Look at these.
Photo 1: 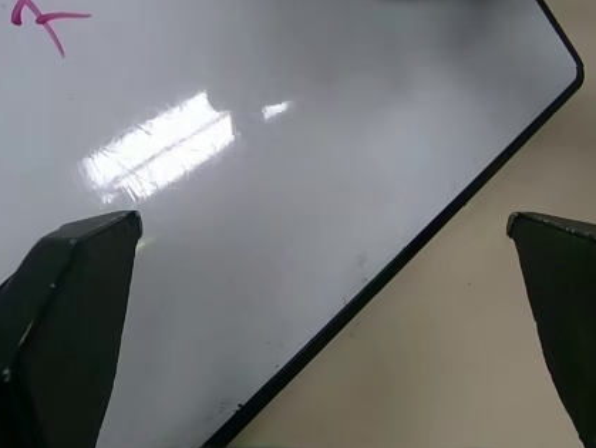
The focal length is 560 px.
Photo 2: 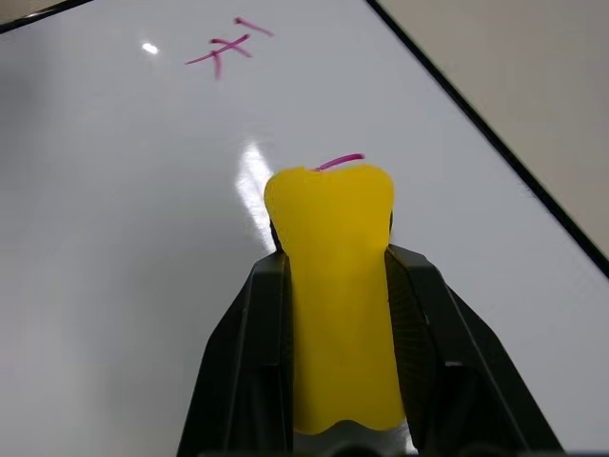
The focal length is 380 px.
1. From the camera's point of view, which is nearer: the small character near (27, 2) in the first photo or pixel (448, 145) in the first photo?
Depth-wise, of the small character near (27, 2) in the first photo and pixel (448, 145) in the first photo, the nearer is the small character near (27, 2) in the first photo.
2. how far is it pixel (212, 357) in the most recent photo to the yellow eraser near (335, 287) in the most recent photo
Between pixel (212, 357) in the most recent photo and the yellow eraser near (335, 287) in the most recent photo, the distance is 3.6 centimeters.
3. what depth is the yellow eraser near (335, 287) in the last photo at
The distance from the camera to the yellow eraser near (335, 287) in the last photo is 9.0 centimeters.
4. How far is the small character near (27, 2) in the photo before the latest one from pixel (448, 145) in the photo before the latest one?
Measured point to point, the small character near (27, 2) in the photo before the latest one and pixel (448, 145) in the photo before the latest one are 15.3 centimeters apart.
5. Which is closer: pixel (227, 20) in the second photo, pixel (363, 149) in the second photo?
Depth-wise, of pixel (227, 20) in the second photo and pixel (363, 149) in the second photo, the nearer is pixel (363, 149) in the second photo.
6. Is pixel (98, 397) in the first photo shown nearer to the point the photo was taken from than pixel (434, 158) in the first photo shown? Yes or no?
Yes.
